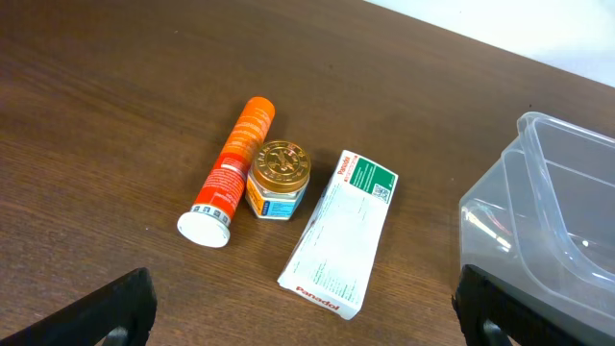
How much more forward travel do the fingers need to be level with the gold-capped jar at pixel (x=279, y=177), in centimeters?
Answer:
Roughly 11.1 centimeters
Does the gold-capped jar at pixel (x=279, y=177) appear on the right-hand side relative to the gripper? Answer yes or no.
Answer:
No
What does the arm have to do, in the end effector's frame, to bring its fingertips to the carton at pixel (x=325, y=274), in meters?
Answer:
0.011 meters right, 0.070 meters down, 0.076 meters forward
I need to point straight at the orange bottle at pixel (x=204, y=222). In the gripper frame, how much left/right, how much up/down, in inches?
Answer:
2.6 inches left, 1.7 inches down
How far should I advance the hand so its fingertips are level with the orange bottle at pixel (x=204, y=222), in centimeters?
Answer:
Roughly 9.2 centimeters
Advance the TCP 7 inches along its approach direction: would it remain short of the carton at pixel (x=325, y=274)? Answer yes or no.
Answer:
No
